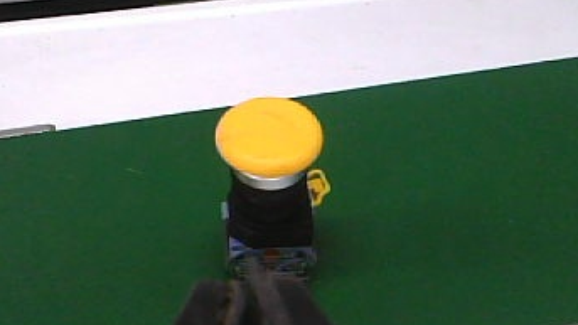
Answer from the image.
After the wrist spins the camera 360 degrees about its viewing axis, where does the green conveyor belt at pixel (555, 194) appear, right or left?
Right.
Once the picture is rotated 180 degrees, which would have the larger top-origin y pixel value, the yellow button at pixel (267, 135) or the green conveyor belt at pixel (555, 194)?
The yellow button.
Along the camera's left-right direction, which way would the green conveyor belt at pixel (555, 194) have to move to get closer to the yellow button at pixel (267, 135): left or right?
Left.
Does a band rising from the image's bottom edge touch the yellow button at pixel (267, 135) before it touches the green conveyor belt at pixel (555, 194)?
No.
